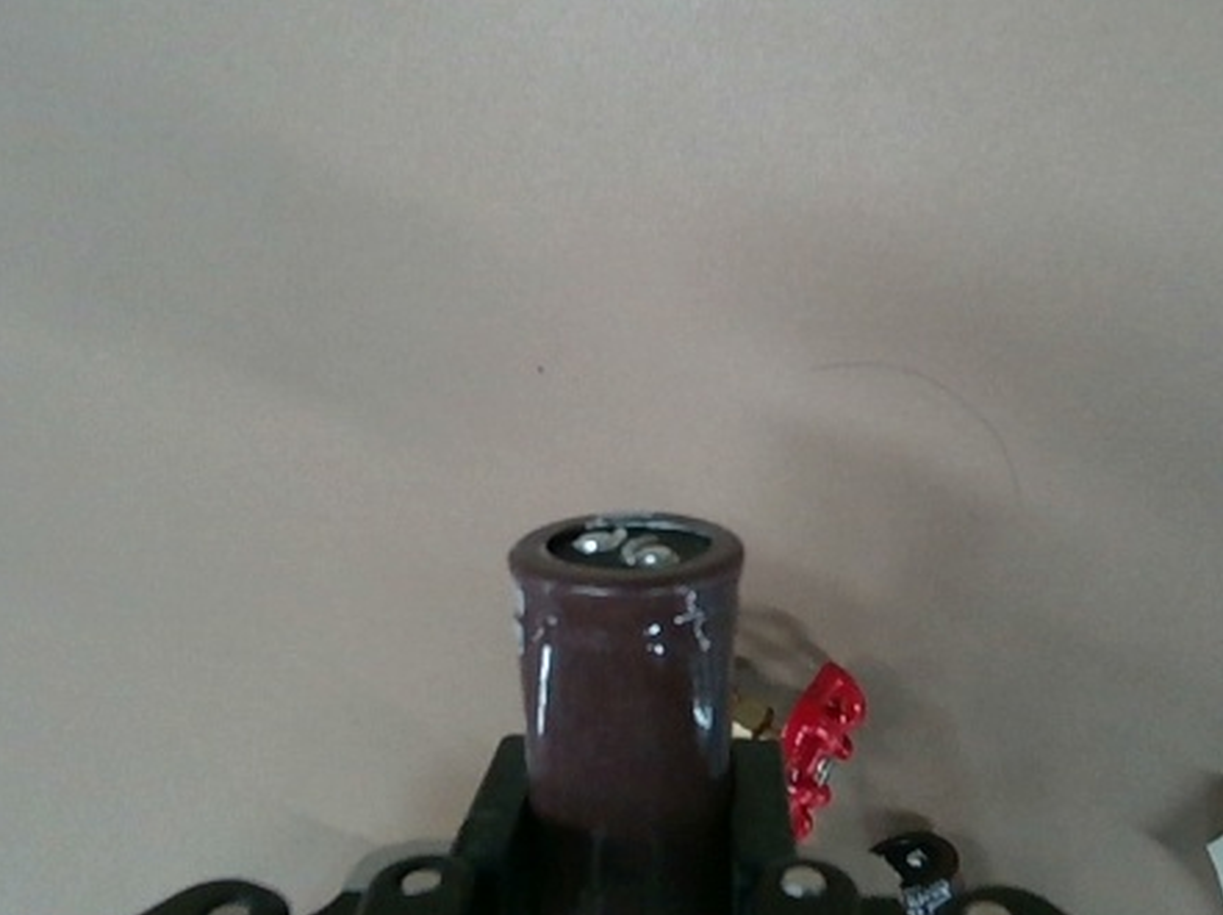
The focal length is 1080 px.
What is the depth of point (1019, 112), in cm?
25.8
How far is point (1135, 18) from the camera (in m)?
0.249
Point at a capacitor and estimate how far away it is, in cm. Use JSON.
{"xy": [625, 597], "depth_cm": 12.7}
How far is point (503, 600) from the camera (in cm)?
31.4
